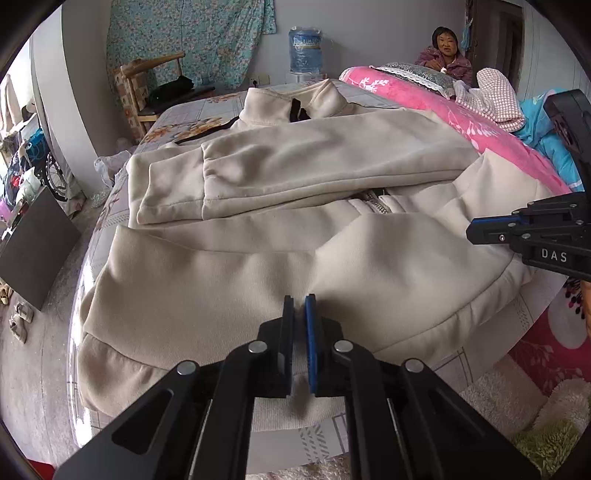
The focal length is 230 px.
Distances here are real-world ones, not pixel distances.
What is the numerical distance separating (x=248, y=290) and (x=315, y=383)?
79 mm

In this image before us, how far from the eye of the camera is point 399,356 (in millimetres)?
99

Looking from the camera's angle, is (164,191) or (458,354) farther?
(164,191)

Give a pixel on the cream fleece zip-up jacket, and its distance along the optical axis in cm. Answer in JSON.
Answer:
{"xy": [332, 266], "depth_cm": 13.7}

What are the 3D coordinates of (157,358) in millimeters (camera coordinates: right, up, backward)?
(-79, -63, -101)

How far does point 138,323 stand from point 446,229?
24.1cm

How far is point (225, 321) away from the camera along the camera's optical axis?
12.1 cm

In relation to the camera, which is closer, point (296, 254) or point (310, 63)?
point (296, 254)

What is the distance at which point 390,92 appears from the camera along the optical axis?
1.566 feet

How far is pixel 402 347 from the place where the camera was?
101 mm

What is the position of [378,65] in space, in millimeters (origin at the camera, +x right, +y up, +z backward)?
(777, 1726, -1524)

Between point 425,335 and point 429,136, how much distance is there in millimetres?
296

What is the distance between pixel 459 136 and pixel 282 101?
281 millimetres

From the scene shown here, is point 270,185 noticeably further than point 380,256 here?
Yes

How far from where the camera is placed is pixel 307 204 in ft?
0.601

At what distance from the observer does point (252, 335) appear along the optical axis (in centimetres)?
11.6

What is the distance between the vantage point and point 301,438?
93mm

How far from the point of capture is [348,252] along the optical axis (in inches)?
5.33
